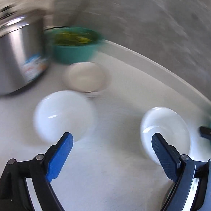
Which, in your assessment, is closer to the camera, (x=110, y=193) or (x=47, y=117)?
(x=110, y=193)

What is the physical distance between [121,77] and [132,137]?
6.53 inches

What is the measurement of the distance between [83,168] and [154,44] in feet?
1.237

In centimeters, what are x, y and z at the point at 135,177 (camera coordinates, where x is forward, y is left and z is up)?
(16.0, -5.0, -12.5)

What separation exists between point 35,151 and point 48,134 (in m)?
0.041

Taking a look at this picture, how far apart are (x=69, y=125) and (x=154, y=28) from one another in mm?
345

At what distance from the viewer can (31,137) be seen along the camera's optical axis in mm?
166

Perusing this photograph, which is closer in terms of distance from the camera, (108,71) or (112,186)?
(112,186)

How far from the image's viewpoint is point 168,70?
1.054ft

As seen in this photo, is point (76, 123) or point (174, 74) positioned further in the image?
point (174, 74)

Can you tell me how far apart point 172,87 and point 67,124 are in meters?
0.331

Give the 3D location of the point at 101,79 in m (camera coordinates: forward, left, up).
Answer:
(0.275, 0.010, 0.065)

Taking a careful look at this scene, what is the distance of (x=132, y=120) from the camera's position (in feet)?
0.735

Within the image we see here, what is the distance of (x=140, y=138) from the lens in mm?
204

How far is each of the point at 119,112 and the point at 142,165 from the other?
0.386 ft

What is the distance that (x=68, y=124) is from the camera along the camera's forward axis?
0.196 m

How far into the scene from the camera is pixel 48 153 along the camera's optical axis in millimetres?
70

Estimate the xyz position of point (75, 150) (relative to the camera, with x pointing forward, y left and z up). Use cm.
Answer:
(17.3, 5.1, -7.4)

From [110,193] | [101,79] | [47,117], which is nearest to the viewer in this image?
[110,193]

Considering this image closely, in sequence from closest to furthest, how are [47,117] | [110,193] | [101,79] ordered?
[110,193], [47,117], [101,79]

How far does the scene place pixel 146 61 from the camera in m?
0.321

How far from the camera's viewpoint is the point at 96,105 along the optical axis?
230 millimetres

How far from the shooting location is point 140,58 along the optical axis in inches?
12.63
